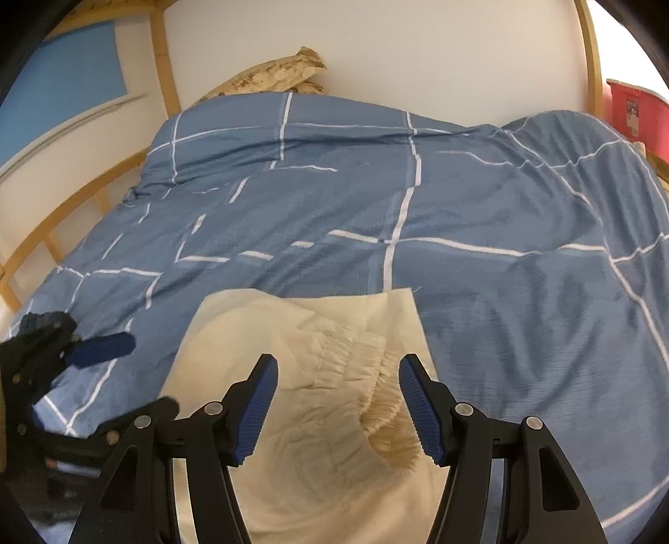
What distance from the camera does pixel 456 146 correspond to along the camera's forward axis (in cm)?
53.3

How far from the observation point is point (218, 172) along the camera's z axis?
56.3cm

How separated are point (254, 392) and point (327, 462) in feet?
0.267

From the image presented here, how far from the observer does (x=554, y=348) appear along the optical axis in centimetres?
15.2

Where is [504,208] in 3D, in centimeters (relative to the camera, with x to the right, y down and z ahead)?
(22.7, -10.8, 28.8)

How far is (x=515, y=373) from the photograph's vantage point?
0.499 feet

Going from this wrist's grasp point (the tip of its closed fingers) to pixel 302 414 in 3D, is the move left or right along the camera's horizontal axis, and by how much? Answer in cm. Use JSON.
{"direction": "left", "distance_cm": 2.3}

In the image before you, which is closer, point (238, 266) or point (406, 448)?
point (406, 448)

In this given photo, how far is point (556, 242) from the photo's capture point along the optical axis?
0.773 ft

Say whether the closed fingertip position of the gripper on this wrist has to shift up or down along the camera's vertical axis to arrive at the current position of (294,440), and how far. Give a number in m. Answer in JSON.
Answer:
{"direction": "down", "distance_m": 0.058}

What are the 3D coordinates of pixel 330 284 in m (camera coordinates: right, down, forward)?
(-0.008, -0.003, 0.254)

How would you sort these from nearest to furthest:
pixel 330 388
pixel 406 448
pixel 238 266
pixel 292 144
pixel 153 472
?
pixel 153 472 < pixel 406 448 < pixel 330 388 < pixel 238 266 < pixel 292 144

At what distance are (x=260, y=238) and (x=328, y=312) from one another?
151 mm

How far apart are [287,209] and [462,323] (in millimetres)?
251

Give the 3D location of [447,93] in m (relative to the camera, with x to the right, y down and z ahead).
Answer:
(0.375, -0.669, 0.640)

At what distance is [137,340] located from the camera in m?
0.239

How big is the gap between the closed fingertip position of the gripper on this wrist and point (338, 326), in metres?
0.052

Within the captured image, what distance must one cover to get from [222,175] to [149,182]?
1.116 feet

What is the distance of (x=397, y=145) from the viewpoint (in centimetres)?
55.5

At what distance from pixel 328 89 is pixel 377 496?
106.7 cm

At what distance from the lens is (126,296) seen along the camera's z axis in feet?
0.957

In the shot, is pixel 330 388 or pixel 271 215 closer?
pixel 330 388

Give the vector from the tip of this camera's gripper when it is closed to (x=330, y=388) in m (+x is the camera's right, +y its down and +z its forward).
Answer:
(-0.006, 0.028, 0.028)

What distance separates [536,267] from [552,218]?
13.2 cm

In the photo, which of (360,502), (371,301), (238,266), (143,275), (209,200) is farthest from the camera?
(209,200)

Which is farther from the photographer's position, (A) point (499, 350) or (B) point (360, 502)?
(A) point (499, 350)

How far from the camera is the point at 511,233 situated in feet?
0.855
